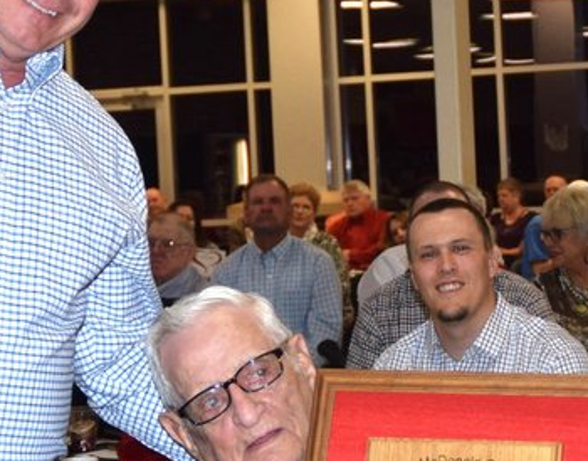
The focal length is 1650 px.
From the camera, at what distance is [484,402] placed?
1.91 m

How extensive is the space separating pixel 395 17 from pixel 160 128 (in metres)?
3.12

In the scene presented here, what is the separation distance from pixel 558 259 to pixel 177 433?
16.1 ft

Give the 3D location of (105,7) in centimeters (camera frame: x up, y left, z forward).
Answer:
(247, 209, 1877)

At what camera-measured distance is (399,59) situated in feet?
59.1

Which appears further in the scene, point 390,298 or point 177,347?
point 390,298

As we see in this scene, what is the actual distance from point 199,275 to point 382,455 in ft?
23.3

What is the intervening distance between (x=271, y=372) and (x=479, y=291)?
2490mm

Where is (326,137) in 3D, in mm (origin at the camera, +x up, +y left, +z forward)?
(1010, -359, 18016)

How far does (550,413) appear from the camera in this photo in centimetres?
188

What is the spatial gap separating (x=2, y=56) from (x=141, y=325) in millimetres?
501

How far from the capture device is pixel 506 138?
17.8 metres

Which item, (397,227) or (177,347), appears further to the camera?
(397,227)

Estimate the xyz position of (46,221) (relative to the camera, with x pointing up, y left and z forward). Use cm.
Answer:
(1, 35, 237)

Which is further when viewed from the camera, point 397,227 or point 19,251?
point 397,227

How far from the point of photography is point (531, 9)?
1755cm

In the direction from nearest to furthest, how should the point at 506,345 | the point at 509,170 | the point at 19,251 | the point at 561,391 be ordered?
the point at 561,391 → the point at 19,251 → the point at 506,345 → the point at 509,170

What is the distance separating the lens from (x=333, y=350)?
7598 mm

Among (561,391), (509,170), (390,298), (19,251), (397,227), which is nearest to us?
(561,391)

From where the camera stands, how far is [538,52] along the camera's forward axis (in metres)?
17.6

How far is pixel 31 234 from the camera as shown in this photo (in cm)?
235

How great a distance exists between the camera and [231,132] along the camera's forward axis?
18709 mm

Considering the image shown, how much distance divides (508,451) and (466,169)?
8.65m
